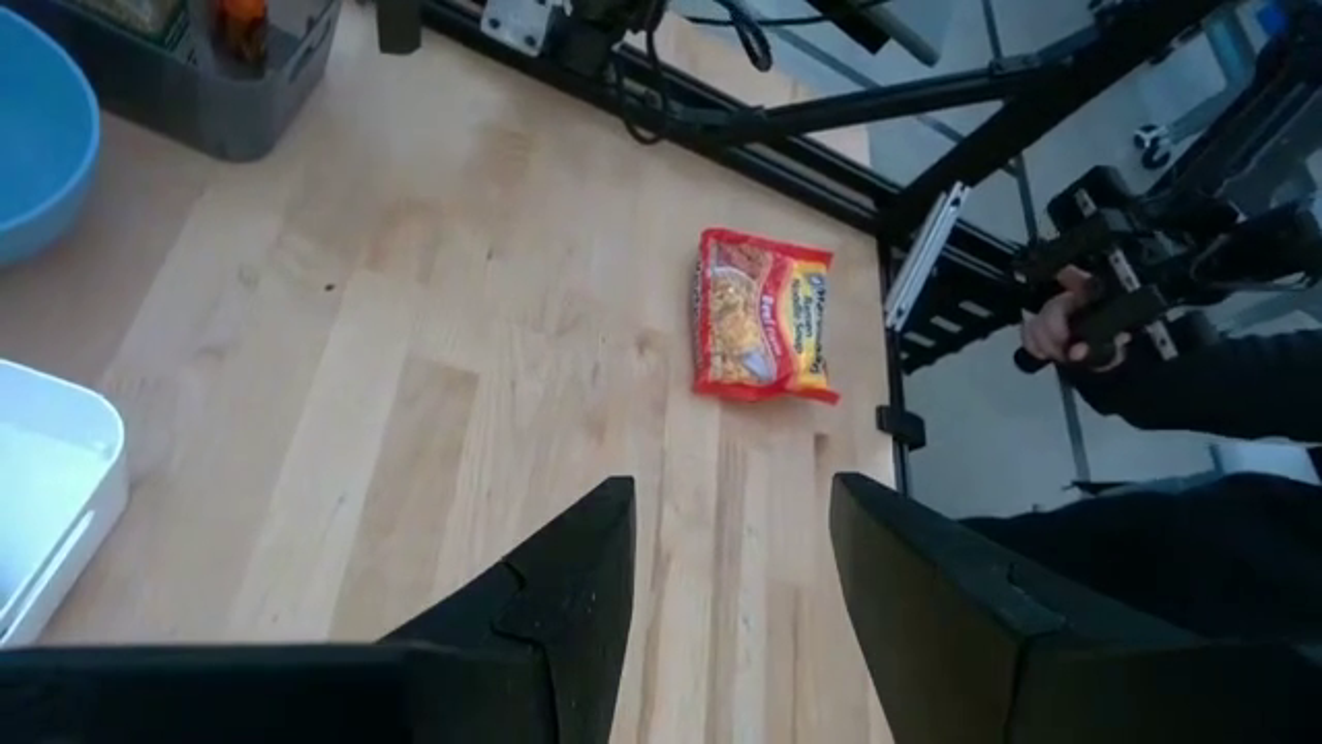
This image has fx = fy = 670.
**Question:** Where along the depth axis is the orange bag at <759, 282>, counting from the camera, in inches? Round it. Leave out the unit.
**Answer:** 22

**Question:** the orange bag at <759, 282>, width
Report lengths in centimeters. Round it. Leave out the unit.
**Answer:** 11

